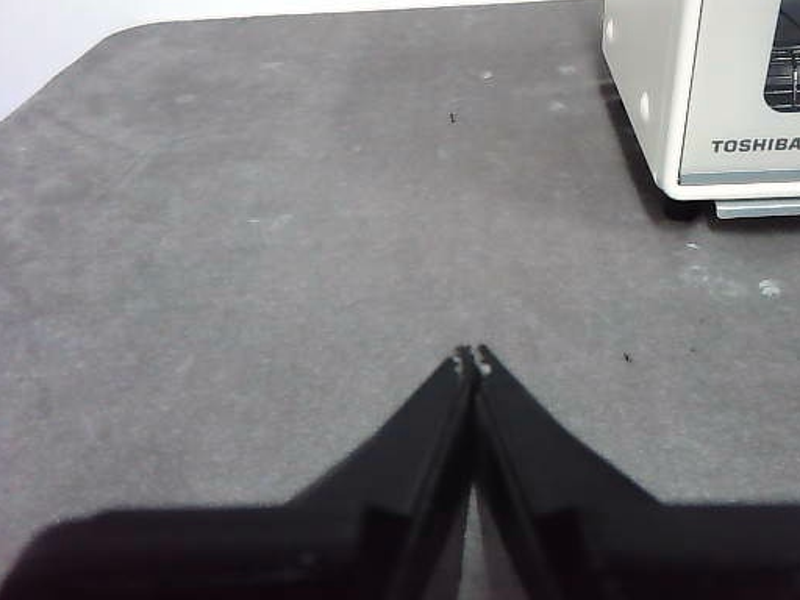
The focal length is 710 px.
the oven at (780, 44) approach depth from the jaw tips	0.22 metres
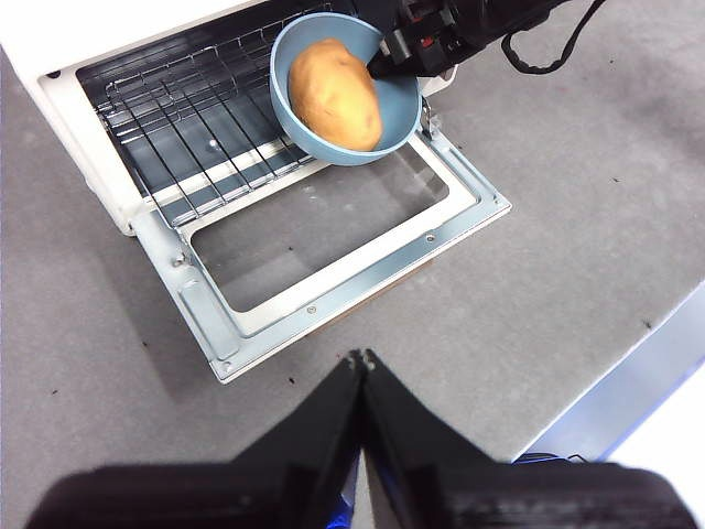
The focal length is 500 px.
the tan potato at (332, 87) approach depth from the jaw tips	0.32 metres
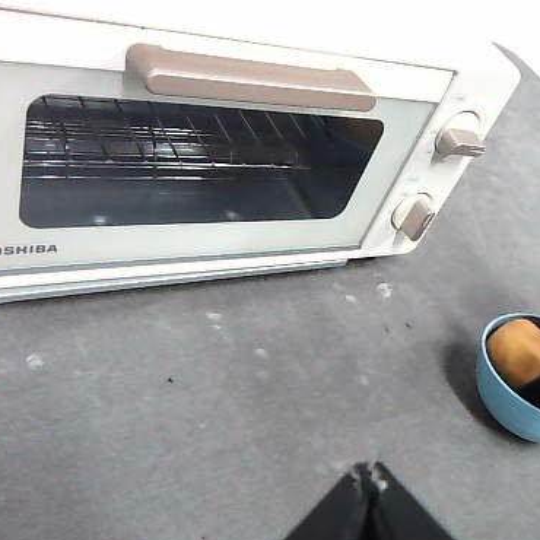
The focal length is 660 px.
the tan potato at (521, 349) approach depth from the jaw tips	0.38 metres
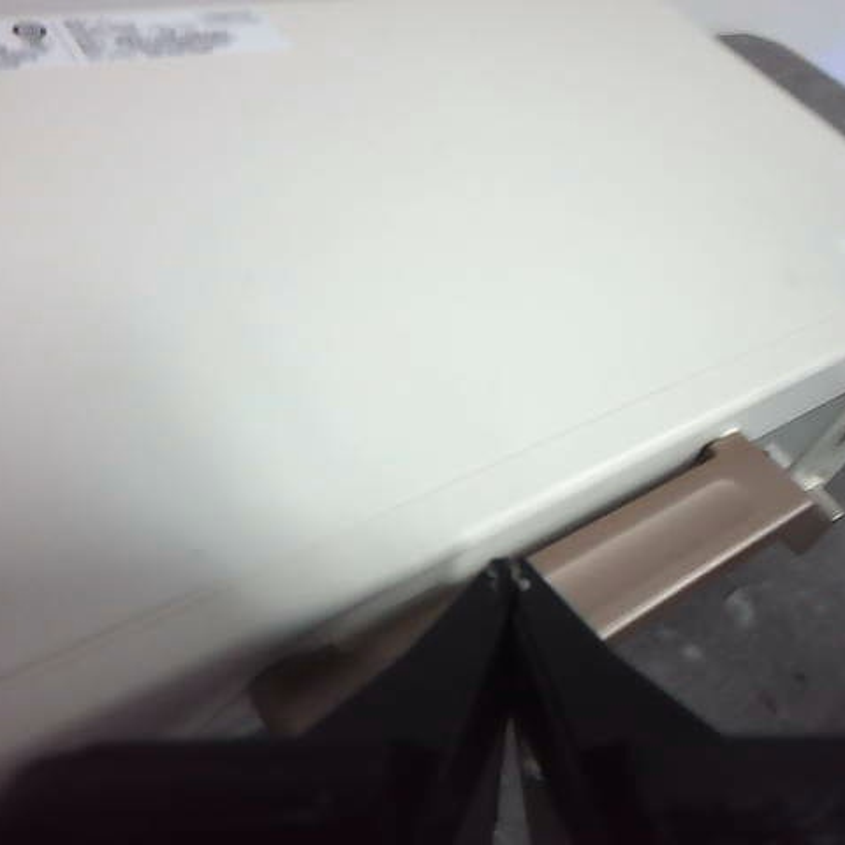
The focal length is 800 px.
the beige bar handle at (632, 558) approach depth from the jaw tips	0.05 metres
